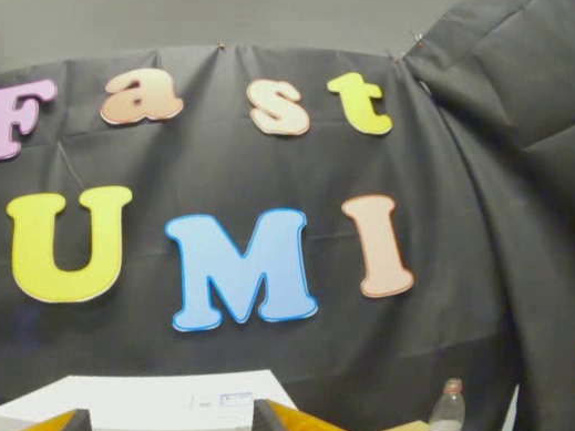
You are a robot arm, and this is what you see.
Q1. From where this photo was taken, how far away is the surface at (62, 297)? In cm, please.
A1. Approximately 69.4 centimeters

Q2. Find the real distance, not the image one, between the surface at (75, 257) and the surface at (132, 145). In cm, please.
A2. Approximately 39.5 centimeters

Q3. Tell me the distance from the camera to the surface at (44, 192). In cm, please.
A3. Approximately 78.6 centimeters

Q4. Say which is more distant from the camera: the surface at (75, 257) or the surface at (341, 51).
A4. The surface at (341, 51)

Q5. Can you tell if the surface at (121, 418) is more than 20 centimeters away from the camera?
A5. Yes

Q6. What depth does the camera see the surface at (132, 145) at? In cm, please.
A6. Approximately 91.4 centimeters

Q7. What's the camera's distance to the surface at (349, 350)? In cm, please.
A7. Approximately 85.3 centimeters

